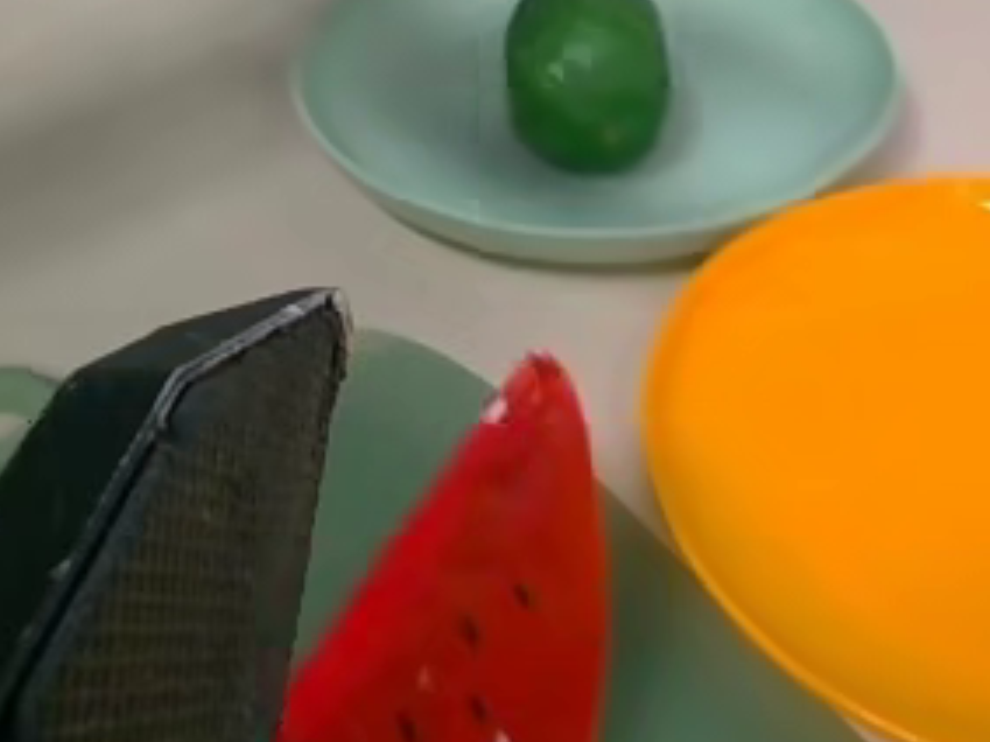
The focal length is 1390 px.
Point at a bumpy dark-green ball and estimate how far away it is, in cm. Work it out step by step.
Position in the image: (592, 68)
Endpoints: (505, 68), (669, 68)
Span in the image = 669 - 505 = 164 px
Real span ~ 5.0 cm
Distance = focal length * real span / span in the image = 1390 * 5.0 / 164 = 42.4 cm
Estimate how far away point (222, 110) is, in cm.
44.8
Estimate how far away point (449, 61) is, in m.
0.477
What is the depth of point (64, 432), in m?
0.072
